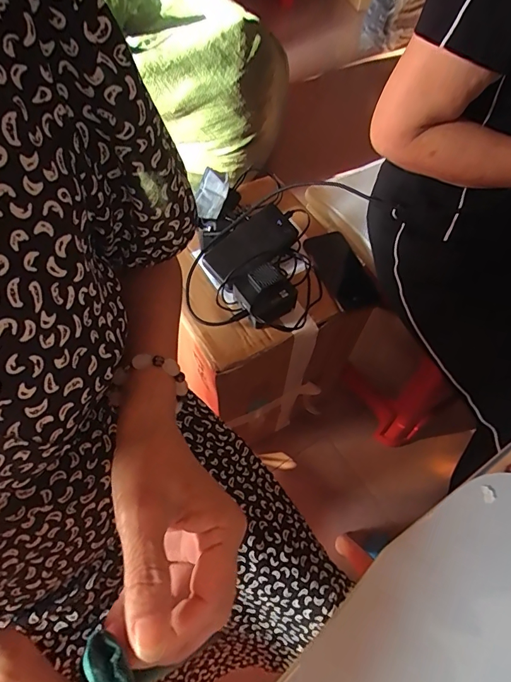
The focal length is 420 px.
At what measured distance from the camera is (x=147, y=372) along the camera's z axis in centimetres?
29.1

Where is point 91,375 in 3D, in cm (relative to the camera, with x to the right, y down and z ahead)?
(-9.9, 2.1, 25.4)

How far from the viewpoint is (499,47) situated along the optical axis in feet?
1.25

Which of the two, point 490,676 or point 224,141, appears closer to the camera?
point 490,676

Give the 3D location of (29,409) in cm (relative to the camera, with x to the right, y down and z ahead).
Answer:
(-12.2, 3.7, 22.8)

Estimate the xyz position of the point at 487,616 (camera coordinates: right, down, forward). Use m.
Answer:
(0.141, 0.167, 0.256)

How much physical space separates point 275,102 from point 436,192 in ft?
2.19

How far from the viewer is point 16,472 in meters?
0.24

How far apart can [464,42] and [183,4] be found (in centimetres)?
87.5

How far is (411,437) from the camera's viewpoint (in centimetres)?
96.4

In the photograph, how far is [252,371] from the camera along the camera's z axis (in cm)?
68.3

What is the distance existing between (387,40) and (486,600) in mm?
1861

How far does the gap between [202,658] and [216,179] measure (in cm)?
67.7

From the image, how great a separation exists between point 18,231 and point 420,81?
457mm

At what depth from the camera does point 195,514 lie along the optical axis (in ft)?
0.75

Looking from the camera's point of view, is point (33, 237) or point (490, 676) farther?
point (490, 676)

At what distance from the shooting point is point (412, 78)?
1.533 feet

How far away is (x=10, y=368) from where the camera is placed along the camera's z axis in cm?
21.5

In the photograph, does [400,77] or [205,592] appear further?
[400,77]

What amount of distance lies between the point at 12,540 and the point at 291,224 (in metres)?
0.56

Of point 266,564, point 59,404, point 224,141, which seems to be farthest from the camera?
point 224,141

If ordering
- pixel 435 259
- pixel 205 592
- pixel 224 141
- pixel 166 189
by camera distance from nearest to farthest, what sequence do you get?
pixel 205 592 < pixel 166 189 < pixel 435 259 < pixel 224 141

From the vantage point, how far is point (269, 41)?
1005mm
